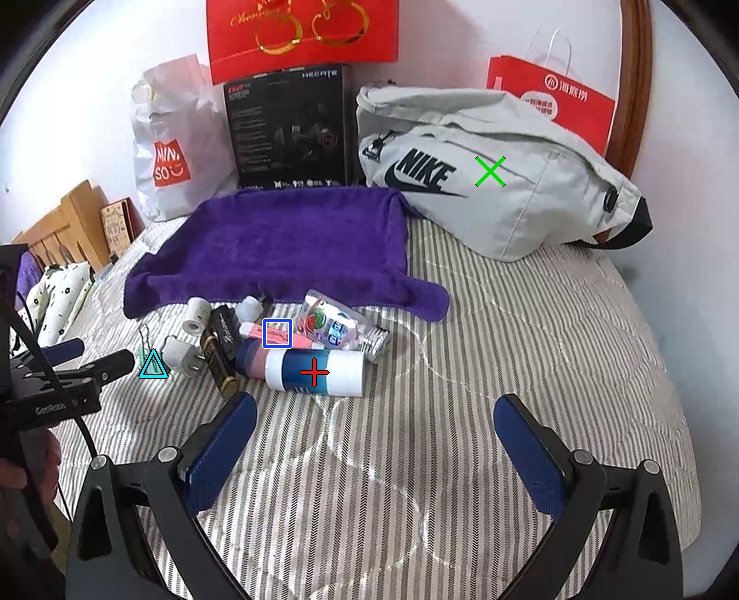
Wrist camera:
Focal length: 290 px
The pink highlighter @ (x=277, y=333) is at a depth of 0.249 metres.
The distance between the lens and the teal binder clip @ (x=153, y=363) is 0.219 metres.
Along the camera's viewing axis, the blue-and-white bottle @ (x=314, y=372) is 0.200 metres out.
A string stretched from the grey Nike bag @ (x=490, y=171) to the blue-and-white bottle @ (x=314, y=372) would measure 0.278 metres.
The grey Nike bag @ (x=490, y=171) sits 0.274 metres from the camera.
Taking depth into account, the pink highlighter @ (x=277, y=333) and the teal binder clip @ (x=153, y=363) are 0.142 metres apart.
